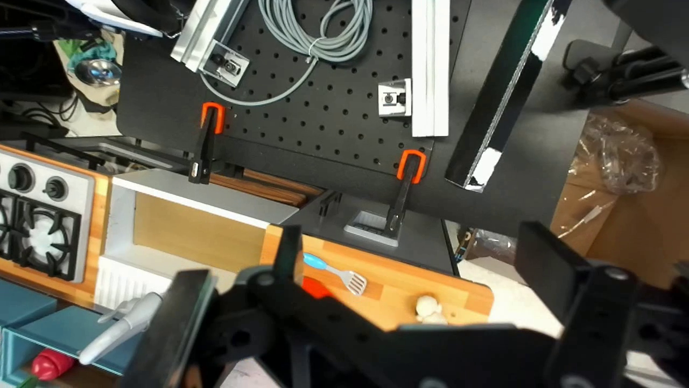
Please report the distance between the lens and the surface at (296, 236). around 0.142 meters
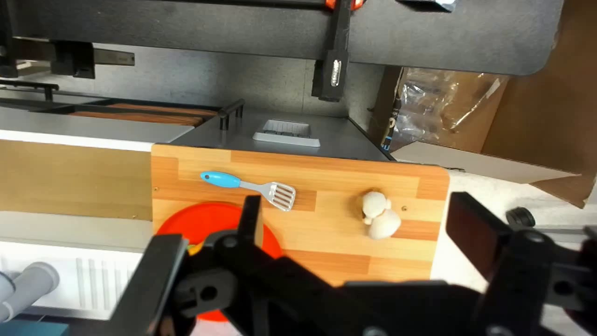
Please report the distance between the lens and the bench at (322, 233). around 0.478 meters
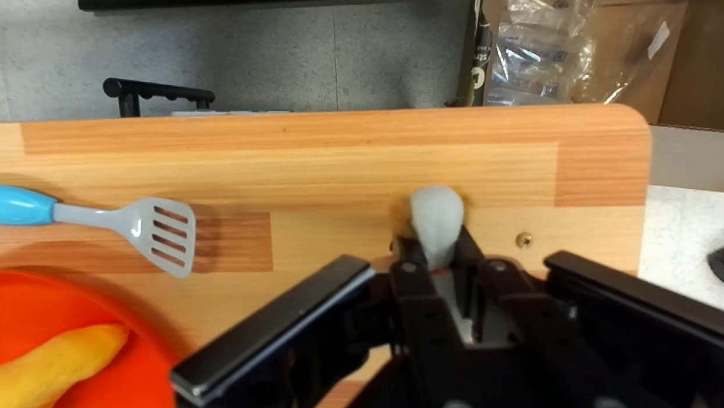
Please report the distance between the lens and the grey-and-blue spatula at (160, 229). around 0.201 meters
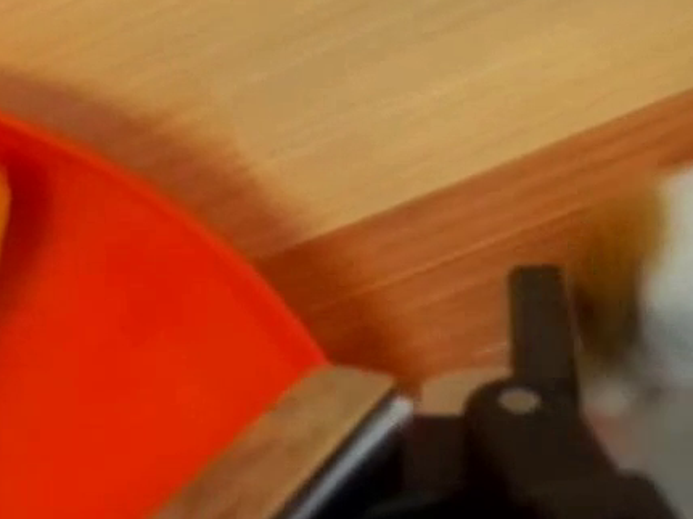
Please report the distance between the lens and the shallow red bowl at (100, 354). around 0.215 meters
